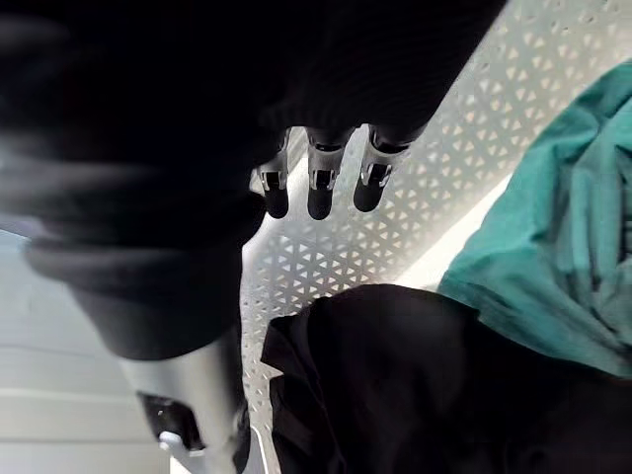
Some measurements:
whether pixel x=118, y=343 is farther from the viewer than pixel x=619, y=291 No.
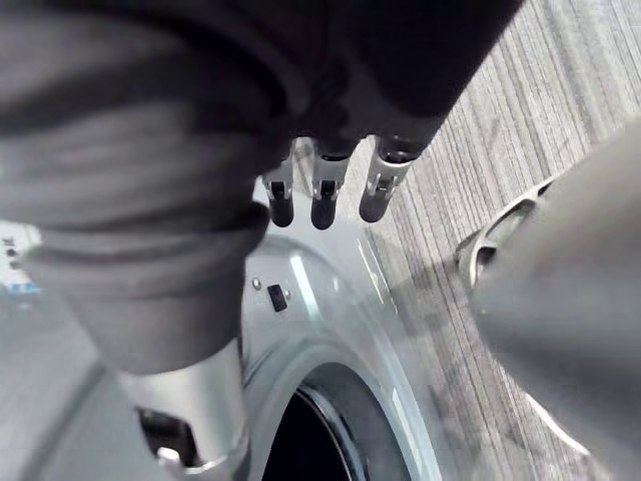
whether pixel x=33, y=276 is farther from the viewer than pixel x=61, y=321 No.
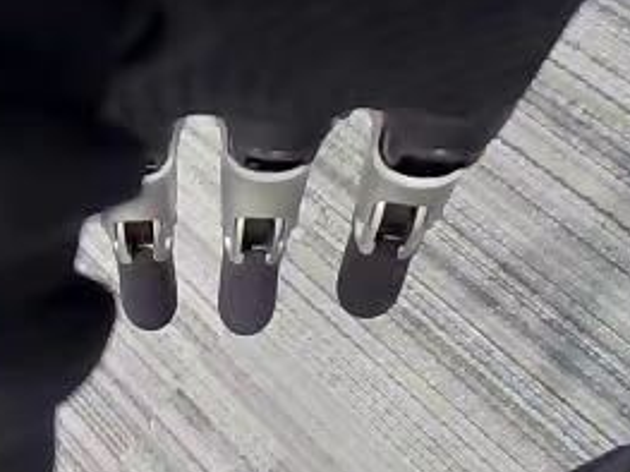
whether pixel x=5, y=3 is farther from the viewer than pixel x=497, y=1 No.
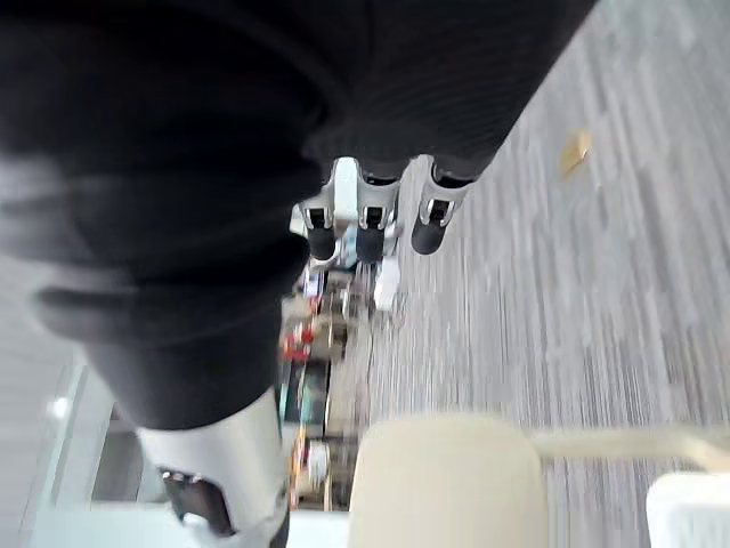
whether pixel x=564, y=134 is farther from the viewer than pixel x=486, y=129 Yes.
